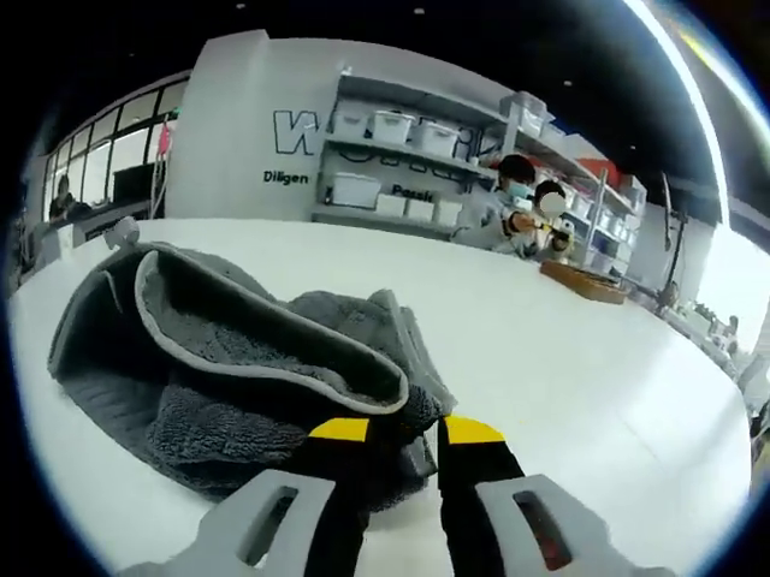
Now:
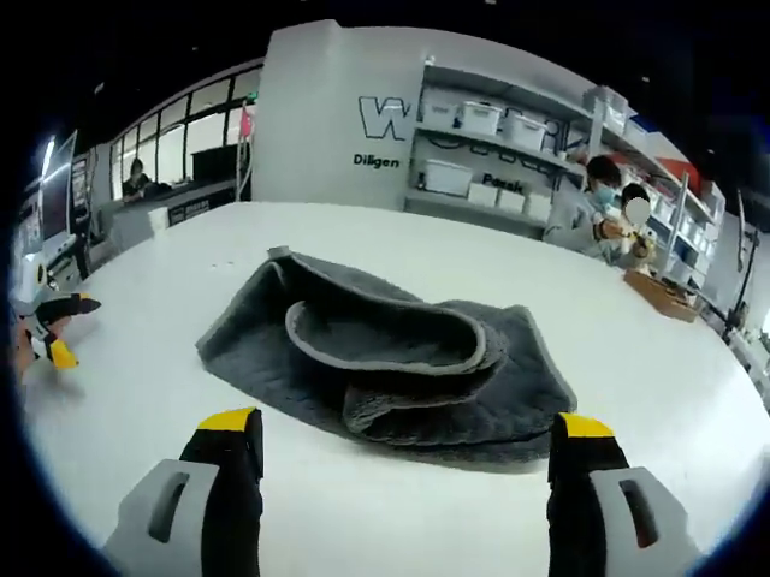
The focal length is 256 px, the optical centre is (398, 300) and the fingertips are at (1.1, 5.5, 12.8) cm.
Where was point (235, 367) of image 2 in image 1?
[83, 387]
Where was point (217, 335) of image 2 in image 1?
[62, 345]
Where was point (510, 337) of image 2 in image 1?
[362, 329]
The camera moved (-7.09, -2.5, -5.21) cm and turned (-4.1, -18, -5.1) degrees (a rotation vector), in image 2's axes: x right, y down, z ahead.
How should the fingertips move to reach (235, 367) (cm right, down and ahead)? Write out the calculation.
In image 1: (83, 387)
Lens distortion: too large to triangulate
Estimated depth ≈ 19.8 cm
Right of the camera ≈ -15.3 cm
Down from the camera ≈ 6.3 cm
Offset = (right, down, depth) − fingertips = (-15.3, 6.3, 19.8) − (1.1, 5.5, 12.8) = (-16.4, 0.8, 7.0) cm
Between the fingers? no
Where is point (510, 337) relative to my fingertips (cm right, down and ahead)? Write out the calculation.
In image 1: (362, 329)
Lens distortion: too large to triangulate
Estimated depth ≈ 23.0 cm
Right of the camera ≈ 10.9 cm
Down from the camera ≈ 3.6 cm
Offset = (right, down, depth) − fingertips = (10.9, 3.6, 23.0) − (1.1, 5.5, 12.8) = (9.8, -1.9, 10.2) cm
Between the fingers? no
